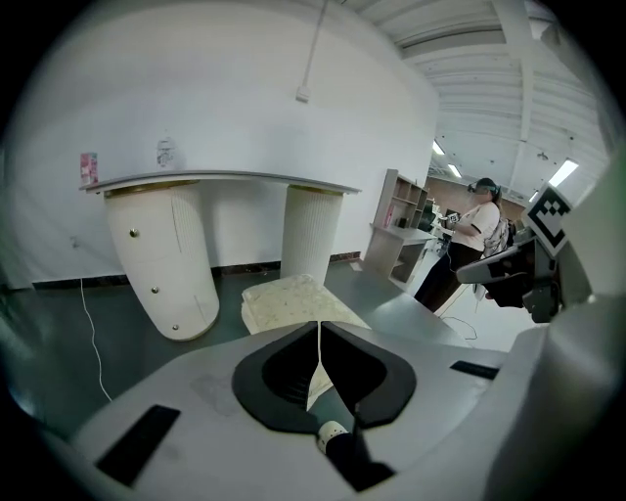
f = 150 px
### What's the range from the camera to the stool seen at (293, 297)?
~41.7 centimeters

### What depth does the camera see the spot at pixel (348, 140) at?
~97.3 centimeters

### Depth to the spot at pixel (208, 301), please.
~61.7 centimeters

